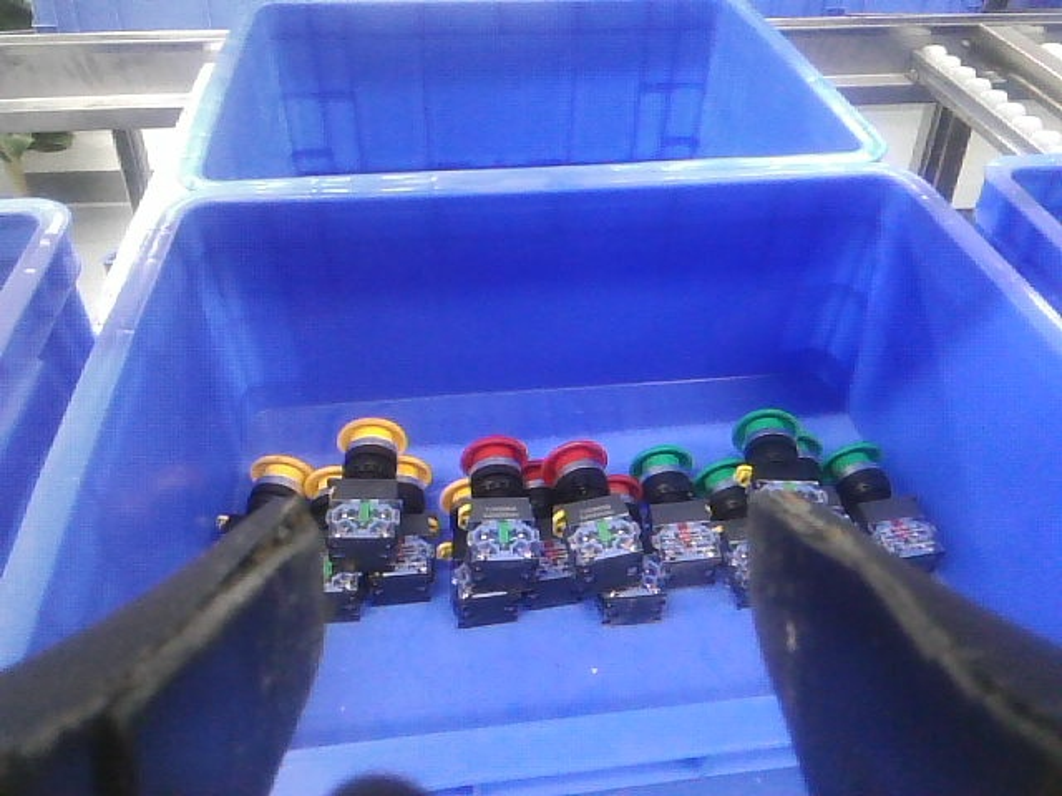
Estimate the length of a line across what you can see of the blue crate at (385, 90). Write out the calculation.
Physical size ~ 43.2 cm
Edge pixels: (203, 98), (820, 77)
Size in pixels = sqrt((820 - 203)**2 + (98 - 77)**2) = 617 px
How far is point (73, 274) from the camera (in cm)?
42.8
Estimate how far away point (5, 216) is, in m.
0.42
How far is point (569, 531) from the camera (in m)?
0.41
